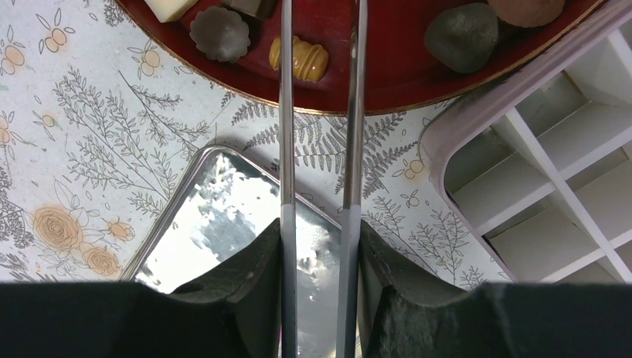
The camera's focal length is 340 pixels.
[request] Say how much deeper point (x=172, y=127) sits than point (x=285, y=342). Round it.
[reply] Roughly 0.11 m.
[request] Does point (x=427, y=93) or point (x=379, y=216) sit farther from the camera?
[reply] point (x=379, y=216)
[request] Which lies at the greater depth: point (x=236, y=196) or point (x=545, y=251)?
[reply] It's point (x=236, y=196).
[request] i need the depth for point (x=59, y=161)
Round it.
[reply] Point (x=59, y=161) sits about 0.24 m away.
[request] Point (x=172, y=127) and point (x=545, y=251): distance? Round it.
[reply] ~0.24 m
